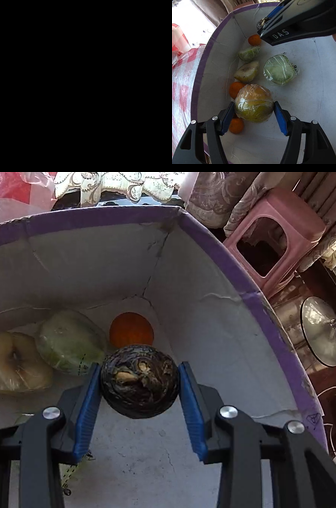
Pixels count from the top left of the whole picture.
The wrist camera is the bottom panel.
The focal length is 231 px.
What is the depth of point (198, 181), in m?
0.847
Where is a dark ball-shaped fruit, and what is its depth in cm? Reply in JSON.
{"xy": [140, 381], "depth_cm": 10.0}
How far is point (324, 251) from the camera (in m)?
0.935
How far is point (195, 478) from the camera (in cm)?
16.3
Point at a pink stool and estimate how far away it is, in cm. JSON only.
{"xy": [272, 235], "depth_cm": 112.1}
